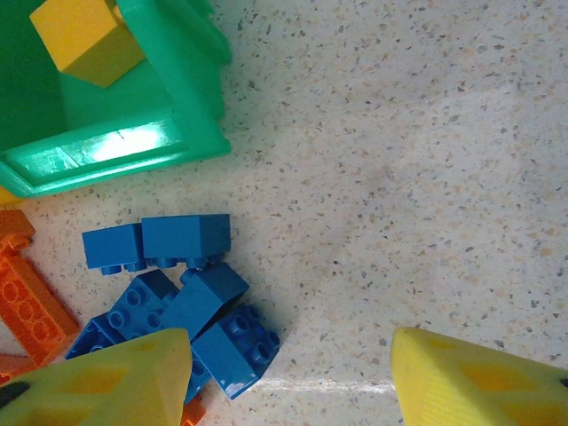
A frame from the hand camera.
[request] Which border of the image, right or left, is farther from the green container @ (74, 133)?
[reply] Right
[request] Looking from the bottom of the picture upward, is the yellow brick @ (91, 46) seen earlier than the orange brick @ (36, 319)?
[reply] No
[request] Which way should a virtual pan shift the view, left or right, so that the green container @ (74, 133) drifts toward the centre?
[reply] Left
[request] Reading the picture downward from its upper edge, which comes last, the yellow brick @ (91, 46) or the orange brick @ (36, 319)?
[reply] The orange brick
